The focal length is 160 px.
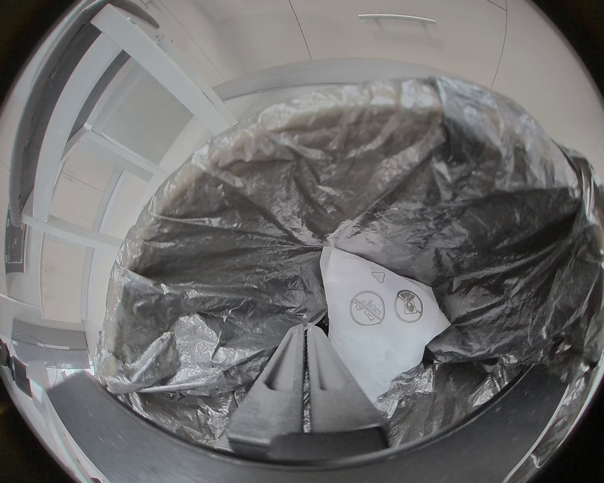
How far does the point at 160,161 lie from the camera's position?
65.2 centimetres

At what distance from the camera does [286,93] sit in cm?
45.2

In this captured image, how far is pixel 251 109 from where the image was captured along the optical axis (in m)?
0.483

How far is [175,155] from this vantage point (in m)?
0.600
